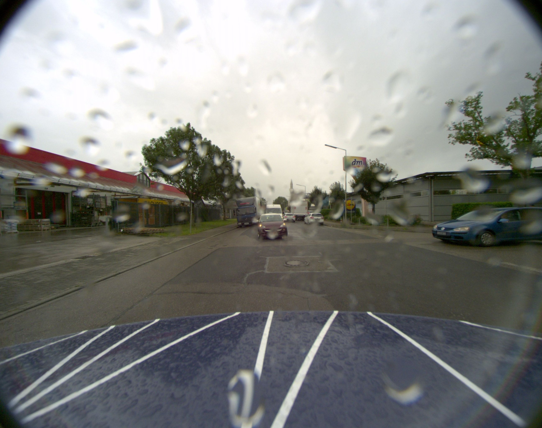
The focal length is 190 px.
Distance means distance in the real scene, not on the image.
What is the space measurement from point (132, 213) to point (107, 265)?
452 inches

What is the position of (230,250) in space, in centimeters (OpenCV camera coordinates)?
(-187, 152, 855)

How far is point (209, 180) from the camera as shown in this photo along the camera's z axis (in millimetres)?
21031

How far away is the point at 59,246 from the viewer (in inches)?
378

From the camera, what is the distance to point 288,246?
28.7 feet

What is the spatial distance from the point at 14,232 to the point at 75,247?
14.5m

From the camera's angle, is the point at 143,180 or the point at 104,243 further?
the point at 143,180

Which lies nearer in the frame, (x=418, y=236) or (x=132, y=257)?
(x=132, y=257)

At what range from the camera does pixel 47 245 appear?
9960 mm

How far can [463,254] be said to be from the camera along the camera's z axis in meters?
6.55

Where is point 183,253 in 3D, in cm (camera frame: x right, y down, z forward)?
(-390, 166, 838)

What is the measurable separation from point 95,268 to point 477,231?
1351cm

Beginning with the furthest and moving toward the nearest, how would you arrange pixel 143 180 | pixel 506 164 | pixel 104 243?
pixel 143 180, pixel 506 164, pixel 104 243

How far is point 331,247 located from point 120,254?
909cm

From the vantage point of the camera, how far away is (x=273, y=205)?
23.1m

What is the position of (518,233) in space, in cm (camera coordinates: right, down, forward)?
(919, 66, 711)

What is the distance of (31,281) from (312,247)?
8.87m

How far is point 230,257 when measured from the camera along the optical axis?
280 inches

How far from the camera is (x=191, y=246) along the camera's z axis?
1047 centimetres

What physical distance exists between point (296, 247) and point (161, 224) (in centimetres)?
1747

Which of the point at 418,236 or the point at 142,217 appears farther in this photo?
the point at 142,217

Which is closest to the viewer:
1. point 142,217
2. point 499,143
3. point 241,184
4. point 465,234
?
point 465,234

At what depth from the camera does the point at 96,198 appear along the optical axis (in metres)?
26.9
